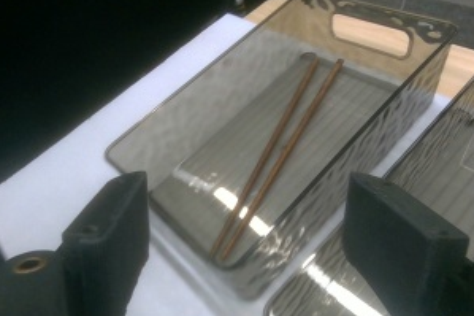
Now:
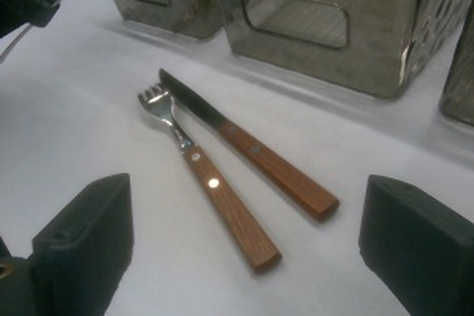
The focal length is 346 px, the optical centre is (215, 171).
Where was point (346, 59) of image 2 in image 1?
out of view
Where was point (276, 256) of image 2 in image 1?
out of view
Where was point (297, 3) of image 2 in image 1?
out of view
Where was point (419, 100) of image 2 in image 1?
out of view
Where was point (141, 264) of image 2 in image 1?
out of view
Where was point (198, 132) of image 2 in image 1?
out of view
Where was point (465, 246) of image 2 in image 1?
on the gripper
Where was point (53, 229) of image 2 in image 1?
on the gripper
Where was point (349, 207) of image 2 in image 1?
out of view
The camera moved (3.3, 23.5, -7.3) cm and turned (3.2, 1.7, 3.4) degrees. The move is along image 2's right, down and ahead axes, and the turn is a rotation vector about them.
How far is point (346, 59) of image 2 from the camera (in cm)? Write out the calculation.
Match in image 1: out of view, so can't triangulate
Depth: about 22.0 cm
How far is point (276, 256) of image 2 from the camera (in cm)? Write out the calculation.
Match in image 1: out of view, so can't triangulate
Depth: about 17.5 cm
